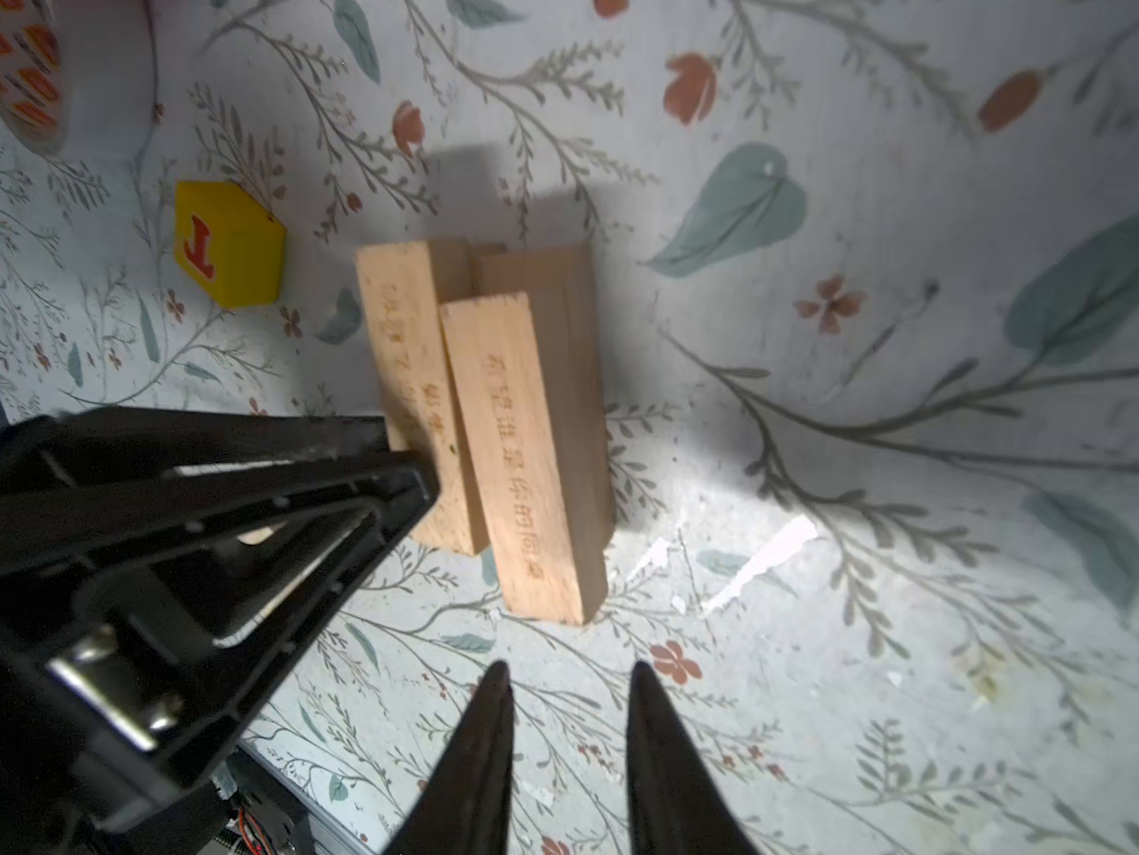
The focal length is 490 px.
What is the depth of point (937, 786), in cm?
11.6
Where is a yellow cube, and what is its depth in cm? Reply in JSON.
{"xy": [230, 237], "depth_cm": 15.6}
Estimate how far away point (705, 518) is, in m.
0.125
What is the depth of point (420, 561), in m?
0.189
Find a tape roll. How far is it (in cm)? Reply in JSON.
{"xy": [13, 20], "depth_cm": 19.6}
